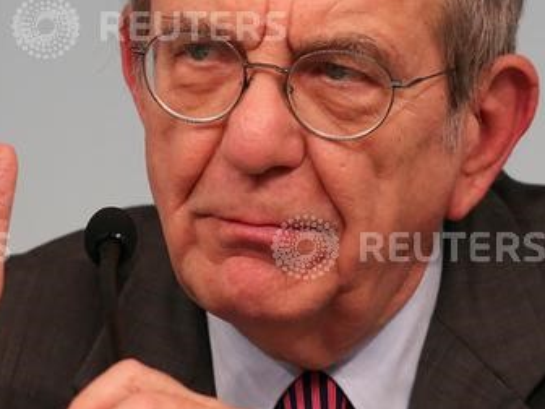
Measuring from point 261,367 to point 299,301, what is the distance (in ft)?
1.44

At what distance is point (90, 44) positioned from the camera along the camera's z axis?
5.50 m

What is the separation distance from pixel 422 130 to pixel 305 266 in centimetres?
32

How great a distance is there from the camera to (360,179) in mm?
4590

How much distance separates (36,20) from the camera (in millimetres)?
5394

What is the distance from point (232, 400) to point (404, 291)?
307 millimetres

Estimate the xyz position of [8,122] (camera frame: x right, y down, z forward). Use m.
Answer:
(-0.43, -0.13, 5.47)

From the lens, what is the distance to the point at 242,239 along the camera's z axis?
448cm

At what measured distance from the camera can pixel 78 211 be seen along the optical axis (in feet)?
18.4

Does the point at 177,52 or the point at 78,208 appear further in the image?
the point at 78,208

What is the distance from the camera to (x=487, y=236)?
532 cm

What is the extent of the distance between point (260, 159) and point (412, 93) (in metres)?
0.37

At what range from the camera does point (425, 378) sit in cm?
492

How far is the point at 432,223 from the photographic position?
4.97 meters

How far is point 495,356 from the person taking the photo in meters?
4.97

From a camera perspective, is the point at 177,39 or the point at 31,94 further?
the point at 31,94

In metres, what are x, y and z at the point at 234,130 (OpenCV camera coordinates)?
(-0.05, -0.10, 4.41)

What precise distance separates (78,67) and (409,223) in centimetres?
88

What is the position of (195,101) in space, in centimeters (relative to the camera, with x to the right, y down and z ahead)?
(-10, -14, 457)

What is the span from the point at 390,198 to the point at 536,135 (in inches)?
53.3
